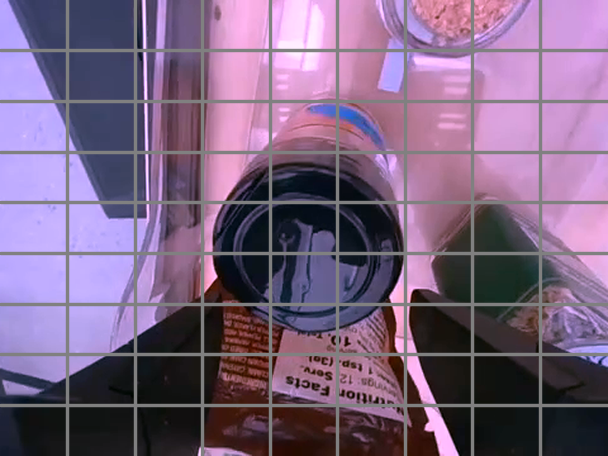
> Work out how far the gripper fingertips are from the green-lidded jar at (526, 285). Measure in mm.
Looks like 68 mm.
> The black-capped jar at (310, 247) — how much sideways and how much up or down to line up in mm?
3 mm to the left and 24 mm up to line up with the black-capped jar at (310, 247).
